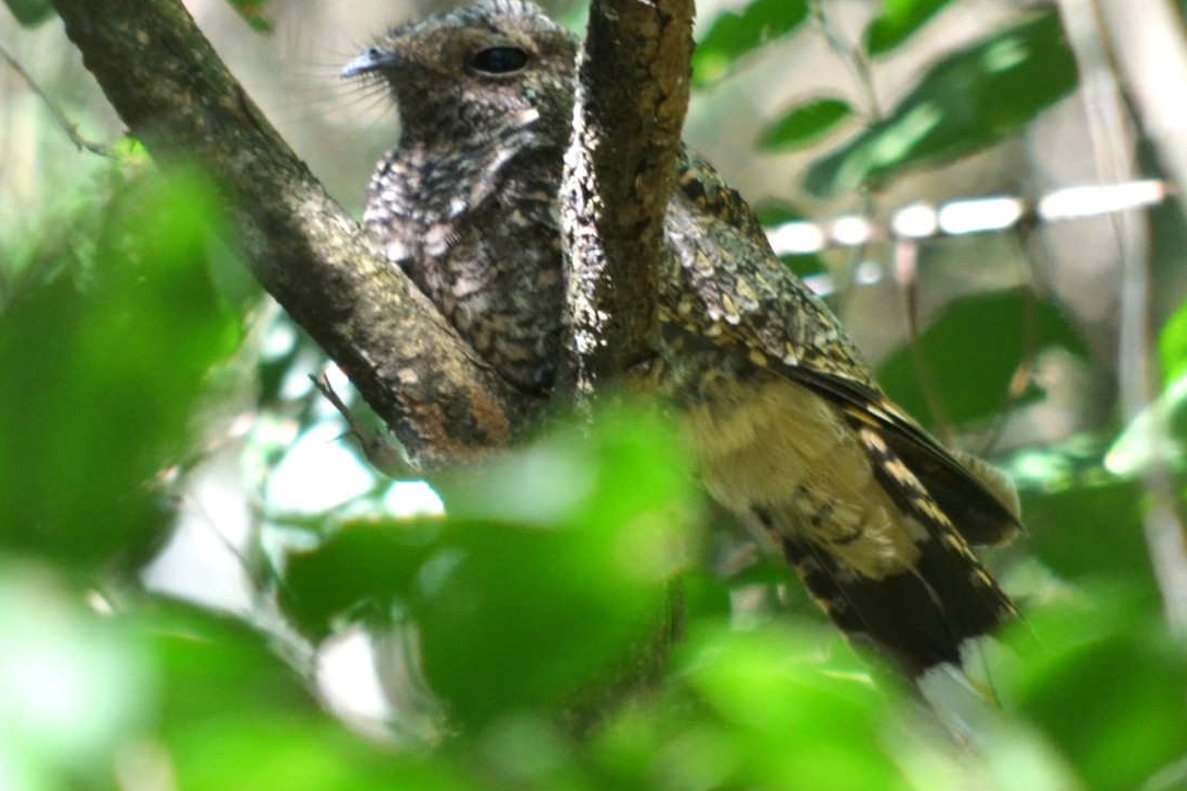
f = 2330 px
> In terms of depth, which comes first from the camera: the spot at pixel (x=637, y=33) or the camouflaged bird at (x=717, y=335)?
The spot at pixel (x=637, y=33)
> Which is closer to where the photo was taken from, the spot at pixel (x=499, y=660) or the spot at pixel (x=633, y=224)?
The spot at pixel (x=499, y=660)
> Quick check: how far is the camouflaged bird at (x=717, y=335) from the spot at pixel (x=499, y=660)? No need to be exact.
~26 cm
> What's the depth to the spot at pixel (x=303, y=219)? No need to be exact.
~44 cm
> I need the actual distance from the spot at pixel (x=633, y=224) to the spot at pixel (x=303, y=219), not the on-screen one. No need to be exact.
~7 cm
